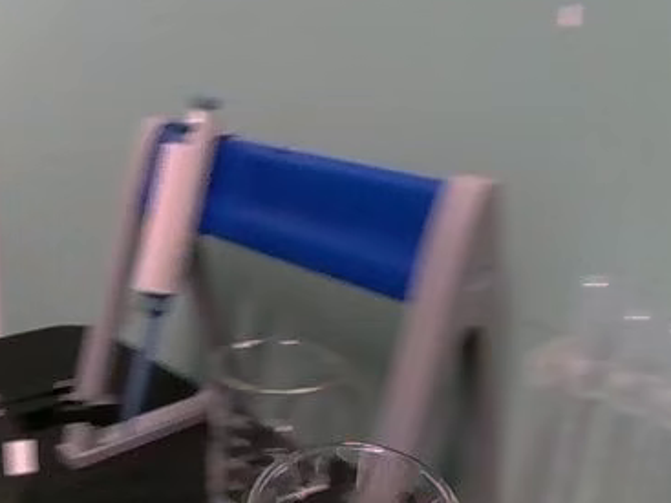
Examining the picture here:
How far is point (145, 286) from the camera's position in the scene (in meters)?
0.48

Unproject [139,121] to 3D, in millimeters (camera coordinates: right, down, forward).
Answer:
(-195, -129, 717)

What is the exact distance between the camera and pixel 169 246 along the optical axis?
1.578 ft

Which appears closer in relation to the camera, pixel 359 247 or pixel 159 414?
pixel 359 247

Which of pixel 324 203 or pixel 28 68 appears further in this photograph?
pixel 28 68

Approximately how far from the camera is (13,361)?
2.338 feet

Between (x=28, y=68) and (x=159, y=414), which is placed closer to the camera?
(x=159, y=414)

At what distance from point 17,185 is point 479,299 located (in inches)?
29.31

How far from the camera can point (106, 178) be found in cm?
77.5

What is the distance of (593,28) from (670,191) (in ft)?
0.32

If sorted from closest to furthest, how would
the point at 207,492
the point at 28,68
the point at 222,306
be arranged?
the point at 207,492, the point at 222,306, the point at 28,68

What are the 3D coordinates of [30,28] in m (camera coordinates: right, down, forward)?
(-0.356, -0.260, 0.837)

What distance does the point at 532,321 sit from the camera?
0.45 m

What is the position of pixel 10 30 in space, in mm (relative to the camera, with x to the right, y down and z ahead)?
(-397, -270, 875)

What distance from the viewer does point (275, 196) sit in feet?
1.49

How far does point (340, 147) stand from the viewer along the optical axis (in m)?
0.54

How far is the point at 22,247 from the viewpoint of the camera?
95.2 cm

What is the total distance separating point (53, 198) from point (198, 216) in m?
0.45

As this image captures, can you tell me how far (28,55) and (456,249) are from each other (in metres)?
0.69

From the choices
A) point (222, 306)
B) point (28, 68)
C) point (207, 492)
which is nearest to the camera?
point (207, 492)

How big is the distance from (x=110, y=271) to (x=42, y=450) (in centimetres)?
16.3

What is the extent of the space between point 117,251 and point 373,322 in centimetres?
19.9

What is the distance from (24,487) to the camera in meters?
0.33
